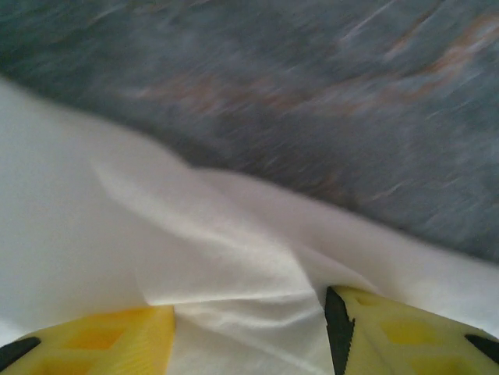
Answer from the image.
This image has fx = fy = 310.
**Question:** Move the end effector until it points at the shirt at <195, 233> — how far in each direction, sideways and vertical, in meters? Use signs: + is right and down.
**Answer:** -0.017, -0.018

**Question:** find the forward offset of the shirt at <195, 233> from the fingertips along the approach axis
Report lengths in meters.
**Answer:** 0.009

